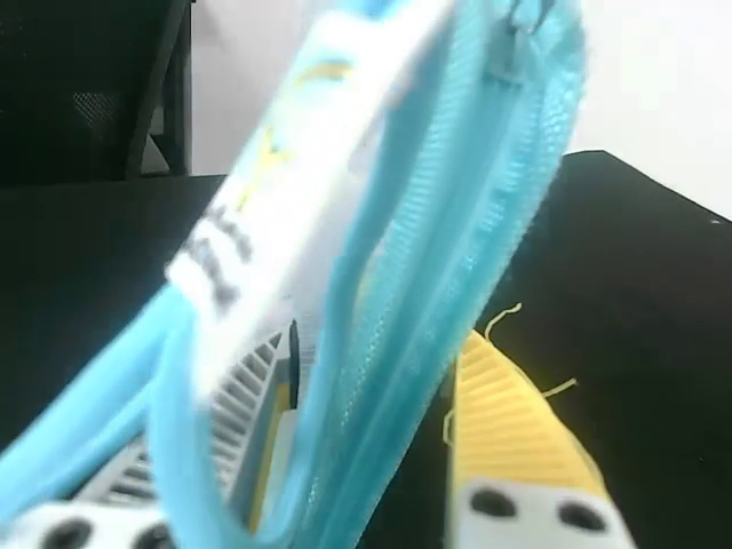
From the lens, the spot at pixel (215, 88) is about 1.52m away.
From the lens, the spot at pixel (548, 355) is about 0.37m away.
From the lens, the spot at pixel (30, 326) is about 0.32m away.
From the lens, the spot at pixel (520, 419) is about 0.09m away.
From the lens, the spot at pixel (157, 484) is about 0.08m away.
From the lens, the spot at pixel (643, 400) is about 0.34m away.
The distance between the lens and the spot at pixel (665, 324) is 0.42m.
